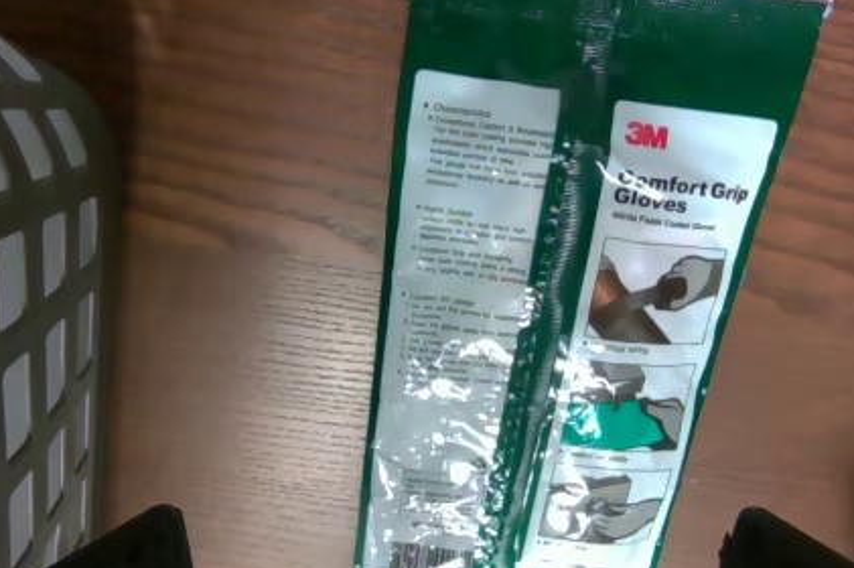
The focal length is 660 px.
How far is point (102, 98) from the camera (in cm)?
23.4
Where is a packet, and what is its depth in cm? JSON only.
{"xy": [605, 69], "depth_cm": 22.5}
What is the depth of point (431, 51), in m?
0.224
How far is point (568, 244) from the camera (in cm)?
24.1
